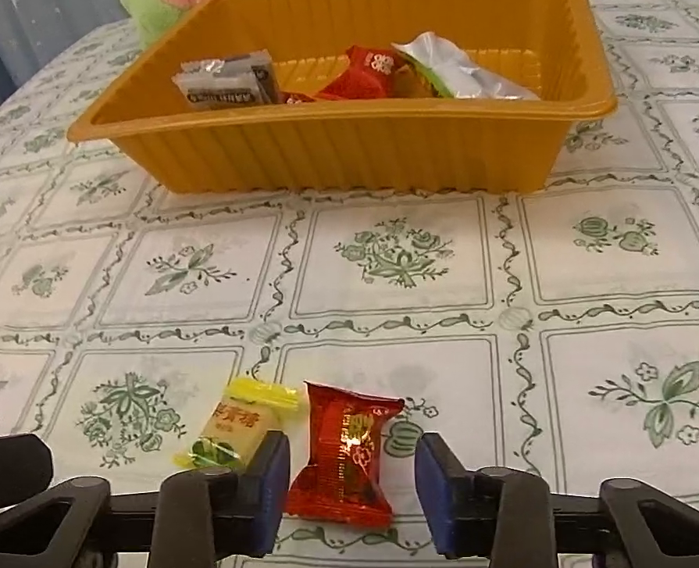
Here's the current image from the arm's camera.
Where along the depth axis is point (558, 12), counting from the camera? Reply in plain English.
The estimated depth of point (558, 12) from the camera is 12.2 inches.
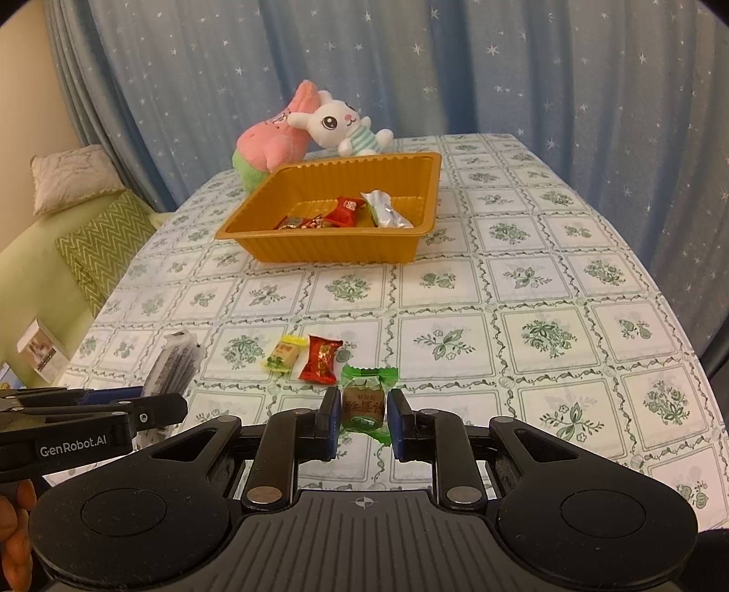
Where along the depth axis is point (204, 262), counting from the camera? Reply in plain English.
The estimated depth of point (204, 262) from the camera is 19.1 inches.
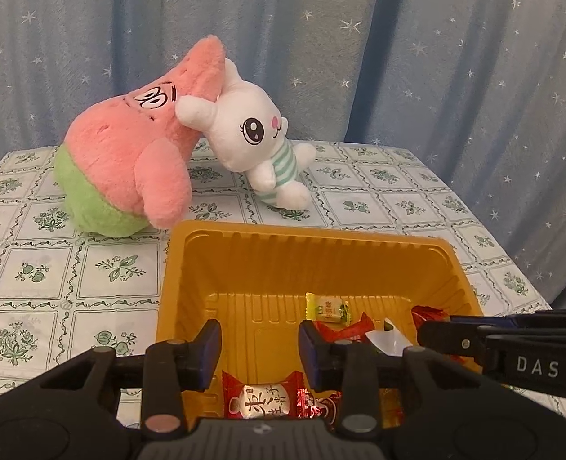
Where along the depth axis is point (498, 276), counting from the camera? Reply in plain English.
The estimated depth of point (498, 276) from the camera is 15.9 inches.
